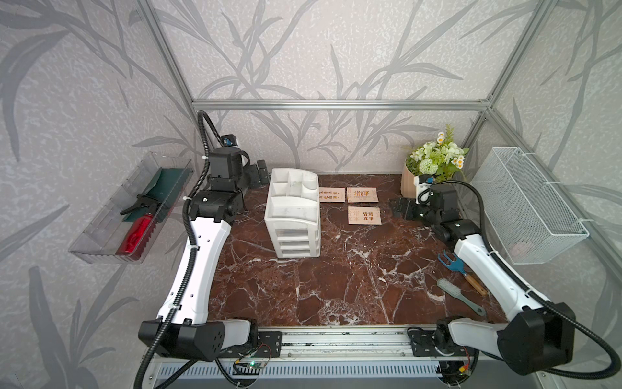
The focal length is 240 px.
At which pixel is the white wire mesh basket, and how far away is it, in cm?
(539, 228), 61.8 cm
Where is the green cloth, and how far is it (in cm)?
(165, 187), 75.2 cm
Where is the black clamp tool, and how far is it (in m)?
(153, 204), 0.667 m
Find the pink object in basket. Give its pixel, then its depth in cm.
(515, 250), 73.2 cm
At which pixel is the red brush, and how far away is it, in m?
(137, 239), 0.591 m
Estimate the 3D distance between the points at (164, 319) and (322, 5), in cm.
89.2
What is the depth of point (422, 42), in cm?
81.5
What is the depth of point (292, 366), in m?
0.72
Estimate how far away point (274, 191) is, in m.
0.88
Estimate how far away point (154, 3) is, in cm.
72.5
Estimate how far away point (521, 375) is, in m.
0.41
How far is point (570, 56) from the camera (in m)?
0.67
